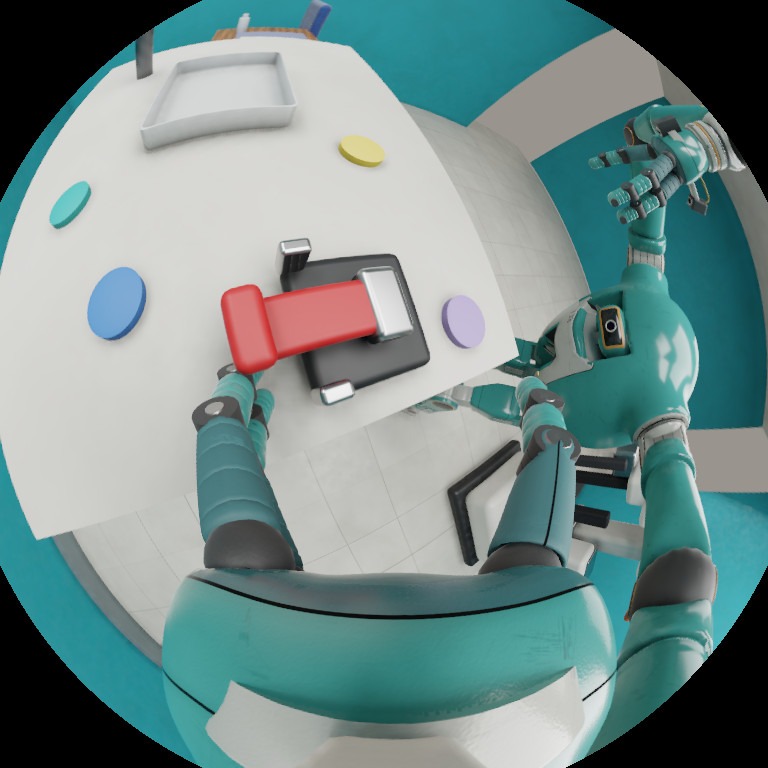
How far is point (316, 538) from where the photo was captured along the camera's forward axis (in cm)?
103.1

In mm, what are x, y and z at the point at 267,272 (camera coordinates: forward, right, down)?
(146, -77, -73)

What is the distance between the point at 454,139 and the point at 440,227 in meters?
3.074

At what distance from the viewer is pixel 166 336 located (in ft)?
0.375

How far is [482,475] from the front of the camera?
4.630 ft

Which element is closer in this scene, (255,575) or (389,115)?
(255,575)

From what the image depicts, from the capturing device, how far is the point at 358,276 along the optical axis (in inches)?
5.25

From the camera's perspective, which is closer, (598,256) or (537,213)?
(537,213)

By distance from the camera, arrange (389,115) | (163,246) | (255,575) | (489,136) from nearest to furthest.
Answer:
(255,575) < (163,246) < (389,115) < (489,136)

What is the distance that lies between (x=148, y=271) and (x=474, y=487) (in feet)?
5.262

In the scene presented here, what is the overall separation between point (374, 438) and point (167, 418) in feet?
3.670

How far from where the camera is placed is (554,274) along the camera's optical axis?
235.0cm

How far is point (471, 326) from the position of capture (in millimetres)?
212

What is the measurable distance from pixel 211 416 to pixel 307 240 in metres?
0.100

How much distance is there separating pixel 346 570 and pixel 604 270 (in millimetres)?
4966

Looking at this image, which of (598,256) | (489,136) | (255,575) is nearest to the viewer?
(255,575)

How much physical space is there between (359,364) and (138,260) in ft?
0.575

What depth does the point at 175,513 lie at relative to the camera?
0.745m

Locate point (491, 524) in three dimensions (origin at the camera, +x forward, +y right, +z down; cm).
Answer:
(117.6, 59.1, 77.3)

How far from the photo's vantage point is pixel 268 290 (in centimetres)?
14.6

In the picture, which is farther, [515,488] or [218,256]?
[218,256]

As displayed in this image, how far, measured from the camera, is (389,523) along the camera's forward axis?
1.209 m

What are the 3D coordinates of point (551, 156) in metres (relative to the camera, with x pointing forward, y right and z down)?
(2.479, 2.915, -3.959)
